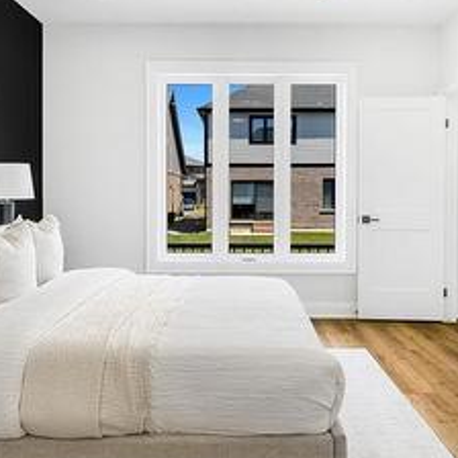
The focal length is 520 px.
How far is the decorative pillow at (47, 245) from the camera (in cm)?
295.9
